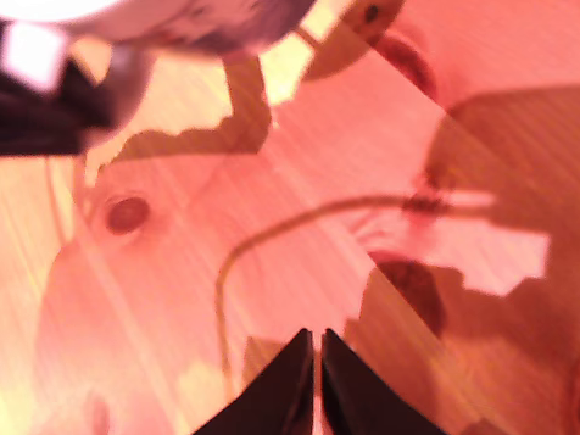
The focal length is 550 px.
Estimate the true distance between the spot at x=355, y=263 and the spot at x=550, y=316. Report lengths in cm. -> 5.8 cm.
camera to the spot at x=205, y=341 distance pls
Report lengths in cm. -> 20.4 cm.
How far away from the viewer does the spot at x=261, y=195 sit in cm? -> 20.1 cm.
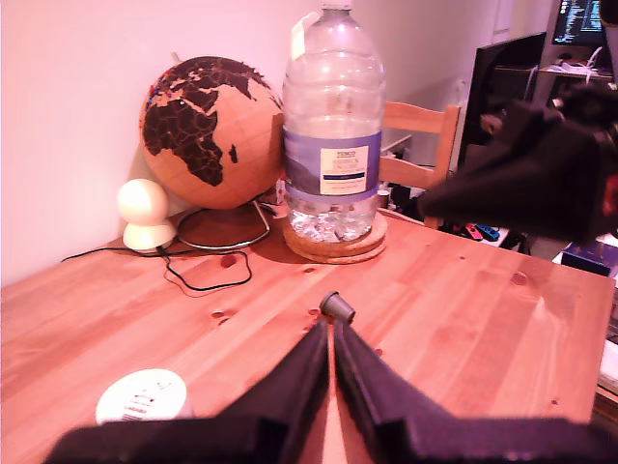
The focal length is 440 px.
Estimate the true distance between the spot at x=550, y=391 and the spot at x=183, y=19. Report lengths in cm. -> 74.3 cm.
camera to the spot at x=213, y=140 distance pls
Report lengths in cm. -> 62.4 cm.
How far away from the viewer does the spot at x=6, y=445 sit in cm? -> 41.0 cm.
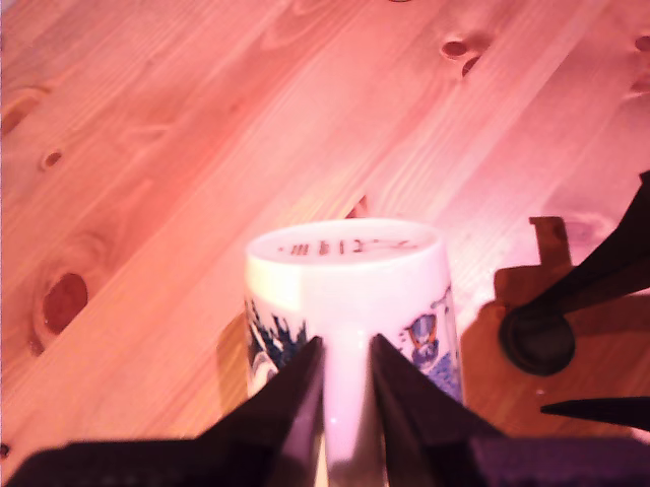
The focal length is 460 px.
Estimate the true distance between the spot at x=87, y=424 and the spot at x=553, y=87. Report lengths in cm. -> 36.3 cm.
camera to the spot at x=120, y=434 distance pls
Report lengths in cm. -> 26.9 cm.
How far away from the viewer does the spot at x=509, y=207 sit in cm? -> 29.1 cm.
